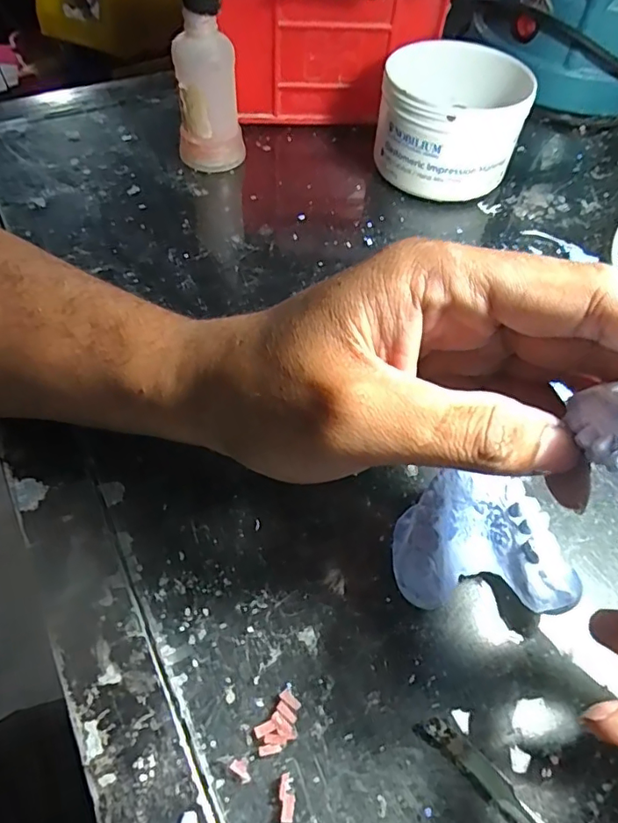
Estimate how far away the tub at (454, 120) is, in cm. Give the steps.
Edges: (378, 111), (531, 110)
Physical size ≈ 9.9 cm
Apparent size = √((531 − 378)² + (111 − 110)²) = 153 px
Focal length ≈ 550 px
Distance = focal length × physical size ÷ apparent size = 550 × 9.9 ÷ 153 = 35.6 cm
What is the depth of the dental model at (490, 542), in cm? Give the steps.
Edges: (393, 574), (578, 574)
Physical size ≈ 7.3 cm
Apparent size = 578 − 393 = 185 px
Distance = focal length × physical size ÷ apparent size = 550 × 7.3 ÷ 185 = 21.7 cm
